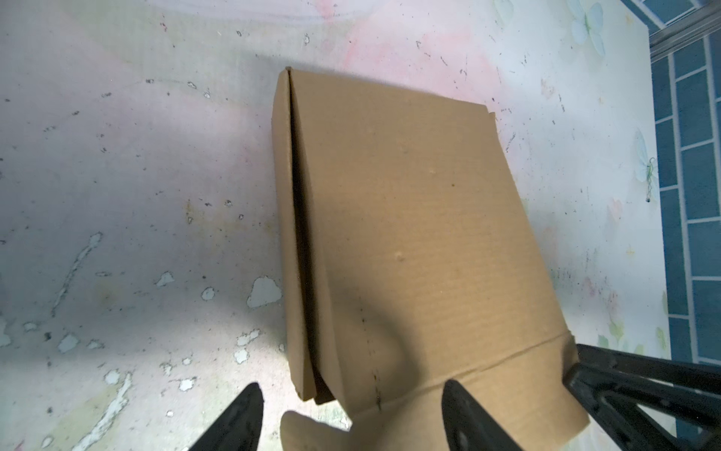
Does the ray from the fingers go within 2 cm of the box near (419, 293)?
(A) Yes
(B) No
B

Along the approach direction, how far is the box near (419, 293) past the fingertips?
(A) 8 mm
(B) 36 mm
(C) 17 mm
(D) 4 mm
B

